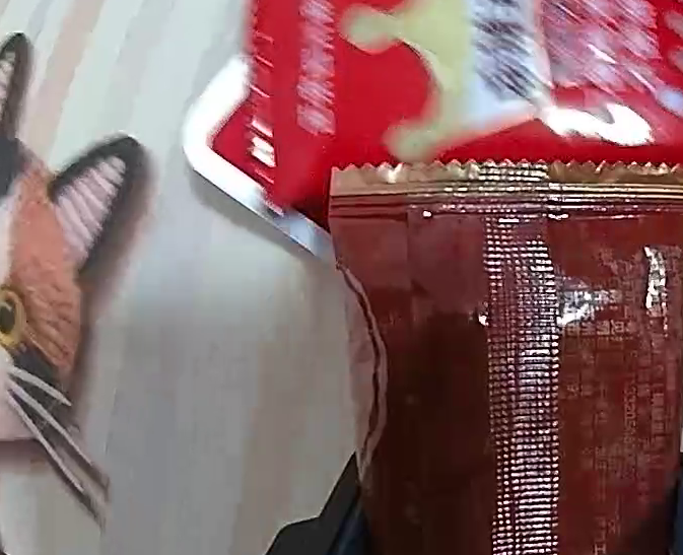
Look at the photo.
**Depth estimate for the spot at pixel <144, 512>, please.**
approx. 15.0 cm

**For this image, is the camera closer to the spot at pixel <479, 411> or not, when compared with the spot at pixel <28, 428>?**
yes

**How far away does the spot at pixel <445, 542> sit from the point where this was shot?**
approx. 9.4 cm

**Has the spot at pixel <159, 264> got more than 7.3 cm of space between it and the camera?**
yes

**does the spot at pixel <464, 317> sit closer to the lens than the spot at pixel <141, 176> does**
yes

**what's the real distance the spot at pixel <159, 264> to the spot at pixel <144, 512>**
approx. 6.3 cm

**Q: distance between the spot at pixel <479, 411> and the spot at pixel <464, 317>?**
approx. 1.5 cm

